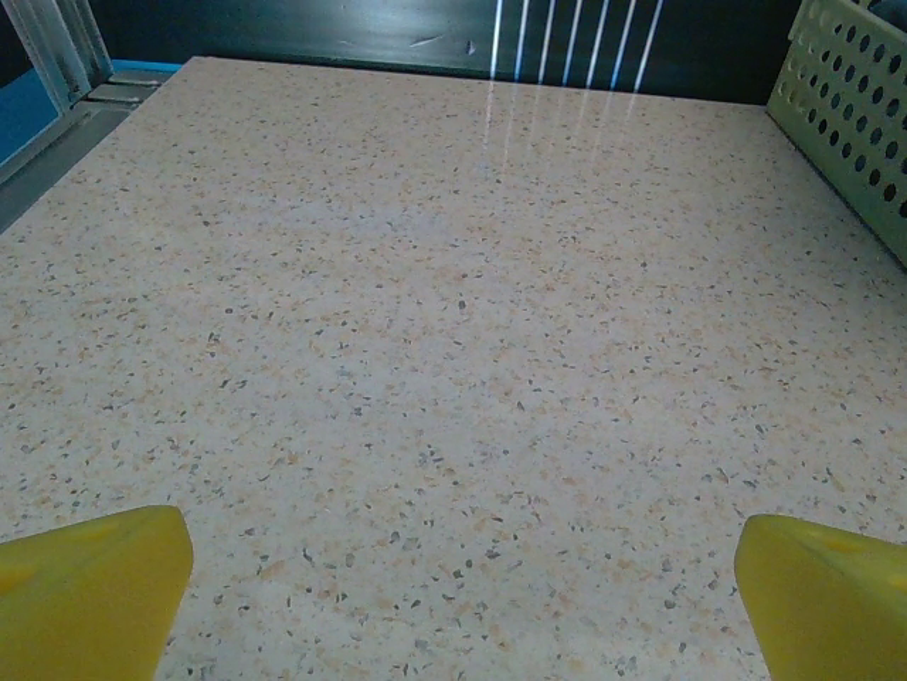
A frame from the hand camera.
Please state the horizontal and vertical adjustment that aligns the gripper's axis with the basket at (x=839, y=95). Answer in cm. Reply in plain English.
Move the gripper 22 centimetres right and 5 centimetres up.

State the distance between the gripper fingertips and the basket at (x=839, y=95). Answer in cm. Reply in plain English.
Distance is 37 centimetres.

